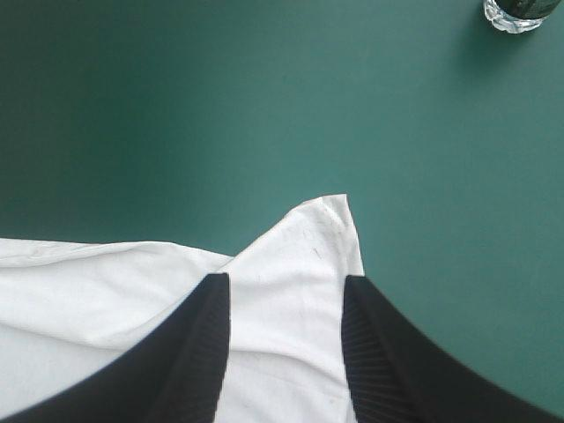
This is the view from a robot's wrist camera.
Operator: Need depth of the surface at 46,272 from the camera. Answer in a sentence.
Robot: Its depth is about 37.5 cm.
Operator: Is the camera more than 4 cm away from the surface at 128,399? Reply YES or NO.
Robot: YES
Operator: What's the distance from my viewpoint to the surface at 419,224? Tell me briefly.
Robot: Estimated at 37.3 cm.
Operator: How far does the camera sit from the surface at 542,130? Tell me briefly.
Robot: About 39.0 cm from the camera.
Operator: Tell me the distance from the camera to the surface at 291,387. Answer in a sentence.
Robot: That's 34.1 cm.
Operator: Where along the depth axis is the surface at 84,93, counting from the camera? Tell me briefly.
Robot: Depth: 42.3 cm.
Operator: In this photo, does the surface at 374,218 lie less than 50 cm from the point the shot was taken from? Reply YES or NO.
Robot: YES
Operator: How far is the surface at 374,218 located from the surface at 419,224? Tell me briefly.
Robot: Roughly 3.7 cm in a straight line.
